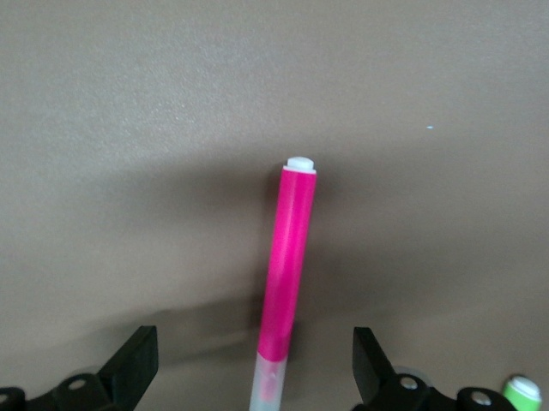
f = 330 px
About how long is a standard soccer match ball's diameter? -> A standard size 5 soccer ball is about 22 centimeters across.
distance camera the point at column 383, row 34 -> 142 millimetres
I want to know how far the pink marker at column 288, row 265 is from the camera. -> 146 millimetres
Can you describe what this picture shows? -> A bright pink marker with a white end and a translucent section lies on a plain grayish surface, with two black gripper fingers at the bottom edge and part of a green object in the corner.
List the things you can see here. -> A pink marker, part of a green and white object, two black gripper fingers and a plain grayish surface.
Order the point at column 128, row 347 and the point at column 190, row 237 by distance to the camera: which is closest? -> the point at column 128, row 347
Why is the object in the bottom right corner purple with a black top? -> It isn't purple with a black top; it is green with a white end.
